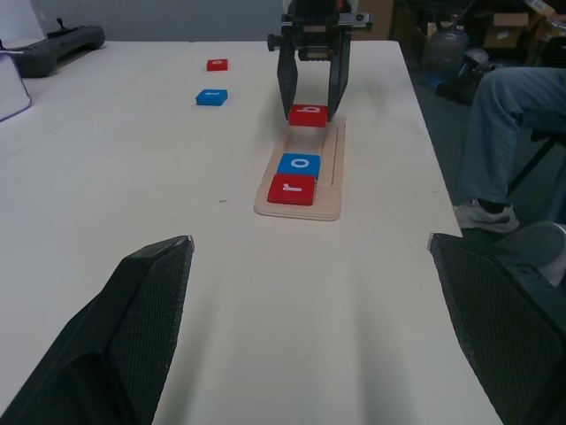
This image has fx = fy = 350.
Need to know the nearer one: the red tile at [217, 63] or the blue tile at [210, 97].
A. the blue tile
B. the red tile
Answer: A
Need to know the nearer one: the surface at [501, 119] or the surface at [299, 291].
A. the surface at [501, 119]
B. the surface at [299, 291]
Answer: B
Need to know the nearer one: the surface at [345, 235] or the surface at [539, 343].
A. the surface at [345, 235]
B. the surface at [539, 343]
Answer: B
Need to know the nearer one: the surface at [202, 409] or the surface at [83, 43].
A. the surface at [83, 43]
B. the surface at [202, 409]
Answer: B
From this vantage point, how far off is the surface at [233, 404]?
A. 5.9 inches
B. 1.4 inches
C. 11.9 inches
D. 2.9 inches
Answer: A
